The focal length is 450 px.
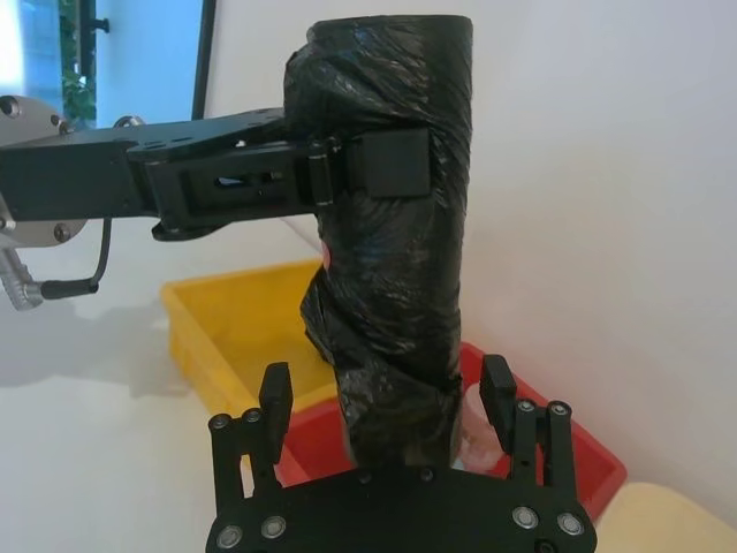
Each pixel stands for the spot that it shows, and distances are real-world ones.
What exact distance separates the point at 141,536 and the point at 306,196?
0.28 meters

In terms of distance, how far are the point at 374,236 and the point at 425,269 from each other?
0.060 ft

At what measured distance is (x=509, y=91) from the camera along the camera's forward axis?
434 millimetres

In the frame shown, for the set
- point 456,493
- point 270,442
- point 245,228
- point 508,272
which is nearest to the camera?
point 456,493

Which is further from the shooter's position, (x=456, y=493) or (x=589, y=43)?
(x=589, y=43)

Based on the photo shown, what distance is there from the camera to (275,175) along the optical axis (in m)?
0.12

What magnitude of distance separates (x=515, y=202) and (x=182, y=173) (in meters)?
0.39

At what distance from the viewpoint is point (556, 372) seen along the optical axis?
0.45 m

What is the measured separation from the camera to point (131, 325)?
1.431ft

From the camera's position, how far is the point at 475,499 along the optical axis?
0.11 m

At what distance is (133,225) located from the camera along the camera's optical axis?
0.58 meters

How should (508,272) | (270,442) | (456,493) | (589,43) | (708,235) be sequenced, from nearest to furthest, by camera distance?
1. (456,493)
2. (270,442)
3. (708,235)
4. (589,43)
5. (508,272)

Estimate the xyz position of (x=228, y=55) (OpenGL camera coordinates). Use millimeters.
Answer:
(-244, 380, -773)

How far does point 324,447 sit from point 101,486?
15.3 cm

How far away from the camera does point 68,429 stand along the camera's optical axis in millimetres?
330

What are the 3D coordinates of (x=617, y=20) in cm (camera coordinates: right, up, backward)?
(19.6, 20.4, -35.5)

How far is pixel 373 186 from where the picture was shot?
126 mm

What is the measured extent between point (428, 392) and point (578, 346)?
1.084 feet

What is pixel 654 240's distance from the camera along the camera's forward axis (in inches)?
14.39

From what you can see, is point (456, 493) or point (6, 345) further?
point (6, 345)

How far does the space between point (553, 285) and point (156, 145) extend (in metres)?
0.39

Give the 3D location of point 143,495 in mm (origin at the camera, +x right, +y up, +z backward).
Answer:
(-154, -149, -305)

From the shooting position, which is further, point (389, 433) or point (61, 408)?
point (61, 408)
